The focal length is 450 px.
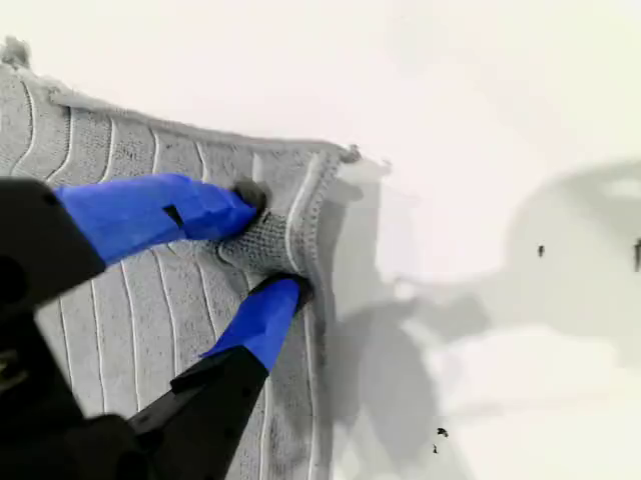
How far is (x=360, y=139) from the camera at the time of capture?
0.469 feet

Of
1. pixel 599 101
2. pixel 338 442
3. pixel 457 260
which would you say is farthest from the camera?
pixel 338 442

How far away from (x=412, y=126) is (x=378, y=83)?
1.6cm

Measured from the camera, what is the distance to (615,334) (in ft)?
0.45

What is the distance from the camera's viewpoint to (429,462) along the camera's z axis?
18.3cm

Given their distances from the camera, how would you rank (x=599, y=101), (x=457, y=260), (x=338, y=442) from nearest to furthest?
(x=599, y=101), (x=457, y=260), (x=338, y=442)

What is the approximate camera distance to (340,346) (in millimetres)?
179

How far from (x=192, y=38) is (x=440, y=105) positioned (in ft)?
0.28

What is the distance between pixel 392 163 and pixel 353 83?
0.03 meters

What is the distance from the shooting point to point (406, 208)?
0.15m

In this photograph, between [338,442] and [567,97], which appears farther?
[338,442]

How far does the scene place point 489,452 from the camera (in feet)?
0.56

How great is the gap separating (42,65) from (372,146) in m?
0.14

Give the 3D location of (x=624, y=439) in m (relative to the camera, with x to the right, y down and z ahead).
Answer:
(0.099, 0.066, 0.149)

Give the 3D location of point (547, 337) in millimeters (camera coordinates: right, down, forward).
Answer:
(72, 32, 146)

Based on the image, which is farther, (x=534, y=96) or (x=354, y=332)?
(x=354, y=332)

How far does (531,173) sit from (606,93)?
2.6cm

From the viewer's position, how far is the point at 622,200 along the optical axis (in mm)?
123

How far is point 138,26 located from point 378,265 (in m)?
0.12

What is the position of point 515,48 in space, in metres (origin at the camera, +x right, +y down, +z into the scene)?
(0.050, -0.050, 0.118)

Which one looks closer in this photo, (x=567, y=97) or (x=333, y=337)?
(x=567, y=97)

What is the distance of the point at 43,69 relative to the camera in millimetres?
178

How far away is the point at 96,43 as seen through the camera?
0.17 metres
